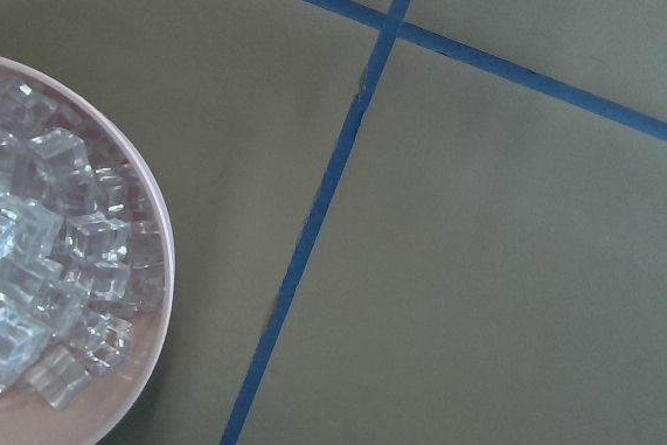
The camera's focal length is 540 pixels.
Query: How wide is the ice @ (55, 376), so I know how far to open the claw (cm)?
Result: That'd be about 2.7 centimeters.
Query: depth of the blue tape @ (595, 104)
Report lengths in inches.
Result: The depth is 12.8 inches.
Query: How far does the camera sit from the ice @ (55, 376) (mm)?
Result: That's 292 millimeters.
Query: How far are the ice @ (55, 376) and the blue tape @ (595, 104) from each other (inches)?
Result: About 13.7 inches.
